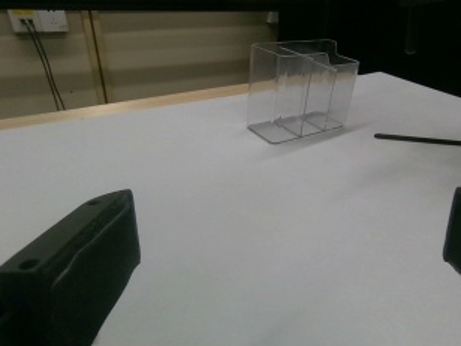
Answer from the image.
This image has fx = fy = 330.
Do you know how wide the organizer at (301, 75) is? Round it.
0.13 m
